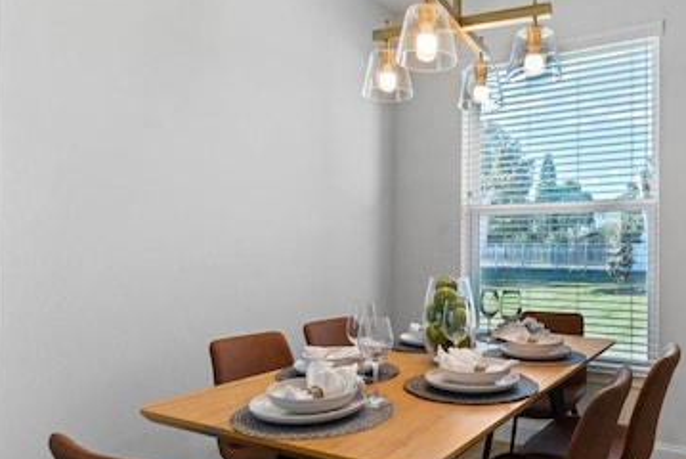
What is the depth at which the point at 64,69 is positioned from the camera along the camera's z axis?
226cm

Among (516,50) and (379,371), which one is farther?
(516,50)

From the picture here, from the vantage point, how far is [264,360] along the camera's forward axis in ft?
7.27

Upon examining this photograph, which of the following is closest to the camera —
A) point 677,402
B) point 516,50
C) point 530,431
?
point 516,50

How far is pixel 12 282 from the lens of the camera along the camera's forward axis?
212 cm

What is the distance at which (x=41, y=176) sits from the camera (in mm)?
2195

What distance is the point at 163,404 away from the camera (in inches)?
62.1

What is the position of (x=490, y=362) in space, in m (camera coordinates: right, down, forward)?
(0.45, 0.41, 1.66)

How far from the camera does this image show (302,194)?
321cm

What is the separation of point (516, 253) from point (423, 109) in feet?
3.75

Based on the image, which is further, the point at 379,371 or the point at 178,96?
the point at 178,96

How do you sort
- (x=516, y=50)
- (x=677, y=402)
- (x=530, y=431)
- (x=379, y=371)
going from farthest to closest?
(x=530, y=431) → (x=677, y=402) → (x=516, y=50) → (x=379, y=371)

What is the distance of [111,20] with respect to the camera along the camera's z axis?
7.87 feet

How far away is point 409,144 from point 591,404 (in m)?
2.77

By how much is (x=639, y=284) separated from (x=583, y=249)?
1.18ft

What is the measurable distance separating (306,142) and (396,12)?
1.34 metres

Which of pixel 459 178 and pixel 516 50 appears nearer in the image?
pixel 516 50

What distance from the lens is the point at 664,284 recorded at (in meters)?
2.72

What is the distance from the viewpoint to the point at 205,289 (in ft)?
8.88

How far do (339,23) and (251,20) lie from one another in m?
0.72

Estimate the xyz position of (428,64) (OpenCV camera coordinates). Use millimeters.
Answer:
(310, -580, 1973)

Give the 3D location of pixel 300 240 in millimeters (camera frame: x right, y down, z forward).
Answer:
(-208, 60, 3190)

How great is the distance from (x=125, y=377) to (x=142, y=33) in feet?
4.53
